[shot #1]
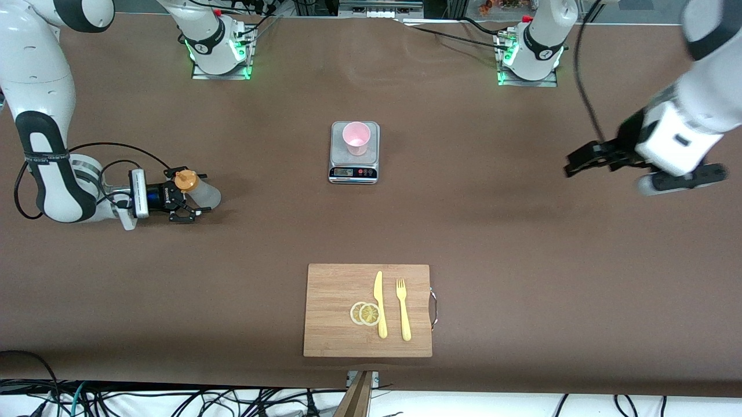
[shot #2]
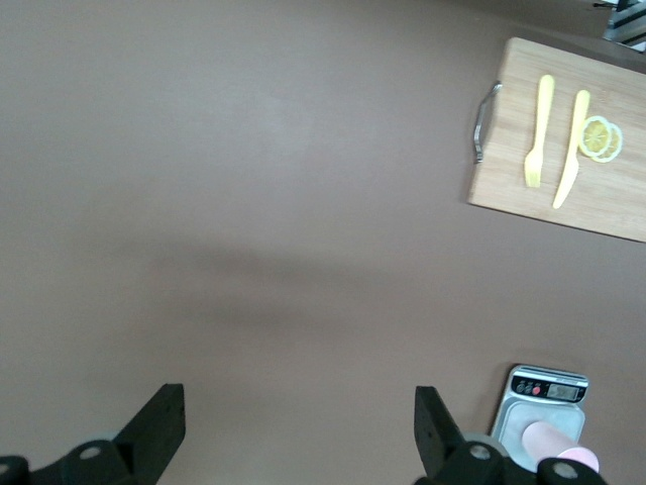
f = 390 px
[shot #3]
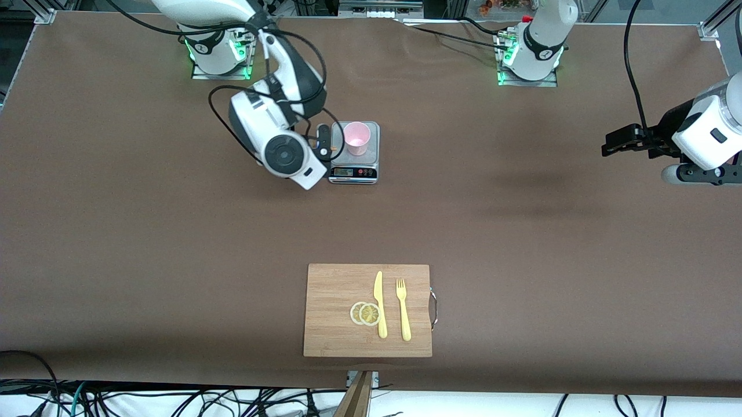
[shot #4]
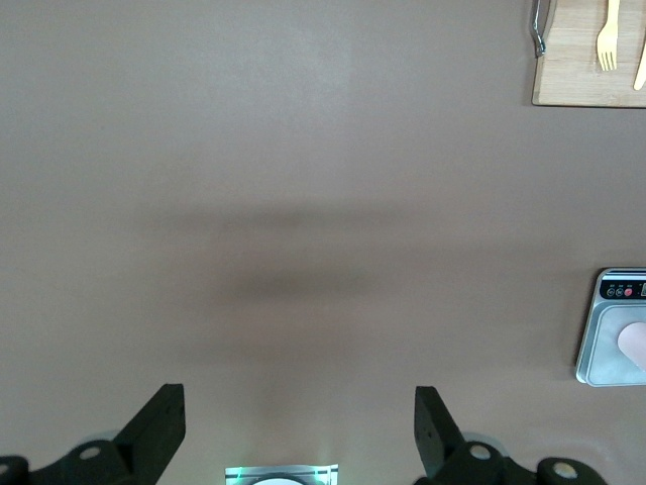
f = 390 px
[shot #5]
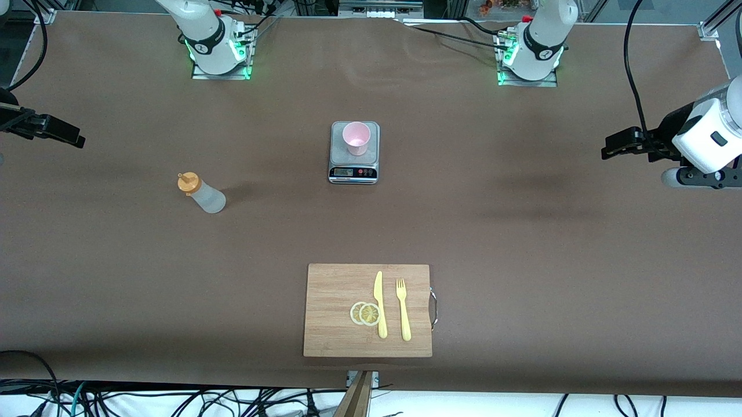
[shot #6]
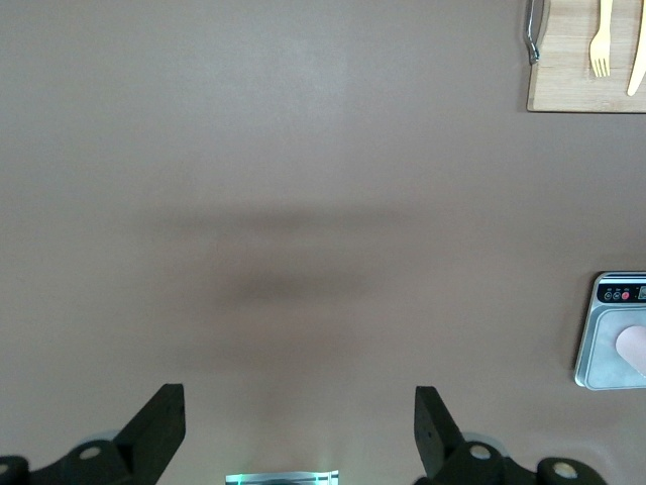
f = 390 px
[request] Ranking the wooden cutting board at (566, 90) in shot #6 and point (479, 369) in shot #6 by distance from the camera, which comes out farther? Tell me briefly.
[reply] That's point (479, 369) in shot #6.
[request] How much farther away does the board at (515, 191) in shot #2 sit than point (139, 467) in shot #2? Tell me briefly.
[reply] The board at (515, 191) in shot #2 is farther by 47.4 centimetres.
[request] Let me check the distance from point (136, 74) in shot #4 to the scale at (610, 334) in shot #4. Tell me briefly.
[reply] Just about 78.0 centimetres.
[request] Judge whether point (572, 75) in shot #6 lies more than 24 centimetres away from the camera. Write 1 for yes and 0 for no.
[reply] 1
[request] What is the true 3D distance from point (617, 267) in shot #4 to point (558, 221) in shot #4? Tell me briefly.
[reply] About 13.3 centimetres, straight-line.
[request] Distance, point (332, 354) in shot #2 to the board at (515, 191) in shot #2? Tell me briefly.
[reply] ~37.2 centimetres
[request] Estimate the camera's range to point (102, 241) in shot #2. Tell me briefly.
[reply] 53.1 centimetres.
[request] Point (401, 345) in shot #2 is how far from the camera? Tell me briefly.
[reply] Somewhere near 61.3 centimetres.
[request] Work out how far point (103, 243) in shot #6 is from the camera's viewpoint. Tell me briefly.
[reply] I'd estimate 53.5 centimetres.
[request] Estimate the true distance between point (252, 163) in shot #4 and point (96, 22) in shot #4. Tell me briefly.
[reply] Looks like 24.2 centimetres.
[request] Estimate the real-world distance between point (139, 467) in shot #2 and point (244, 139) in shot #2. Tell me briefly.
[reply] Roughly 47.1 centimetres in a straight line.
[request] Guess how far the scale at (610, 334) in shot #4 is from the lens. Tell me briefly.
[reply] I'd say 61.3 centimetres.
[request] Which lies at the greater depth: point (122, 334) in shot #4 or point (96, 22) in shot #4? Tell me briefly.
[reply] Point (122, 334) in shot #4, it's more distant.
